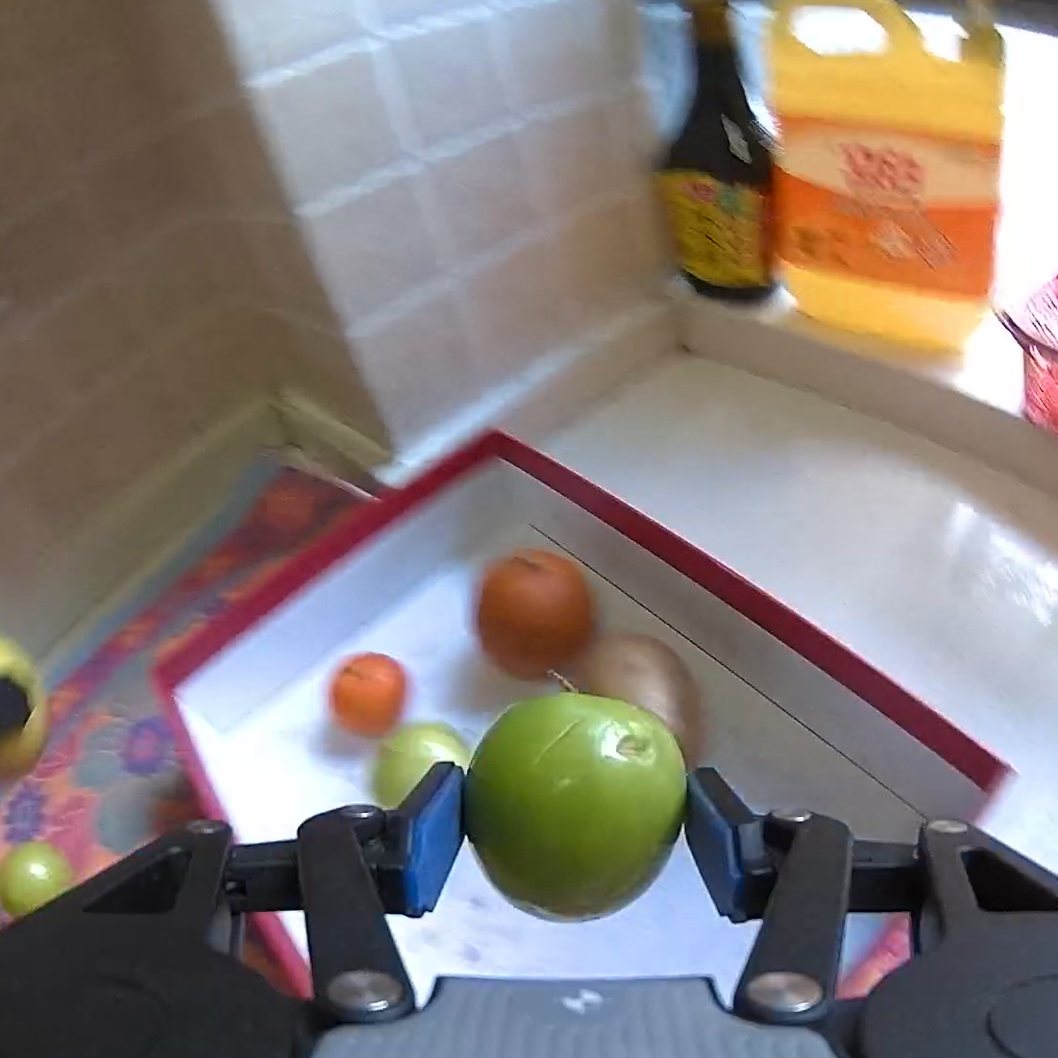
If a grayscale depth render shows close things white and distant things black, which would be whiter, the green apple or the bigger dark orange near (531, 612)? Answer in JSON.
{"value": "the green apple"}
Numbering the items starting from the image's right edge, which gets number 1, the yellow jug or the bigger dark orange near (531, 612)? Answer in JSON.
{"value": "the yellow jug"}
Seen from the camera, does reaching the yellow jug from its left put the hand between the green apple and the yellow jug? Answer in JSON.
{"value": "yes"}
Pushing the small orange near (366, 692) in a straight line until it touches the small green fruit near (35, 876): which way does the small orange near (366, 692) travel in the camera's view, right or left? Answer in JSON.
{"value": "left"}
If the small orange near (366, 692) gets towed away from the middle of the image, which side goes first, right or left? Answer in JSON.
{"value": "left"}
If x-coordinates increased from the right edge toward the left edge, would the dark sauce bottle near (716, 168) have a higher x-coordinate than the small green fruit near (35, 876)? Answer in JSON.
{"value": "no"}
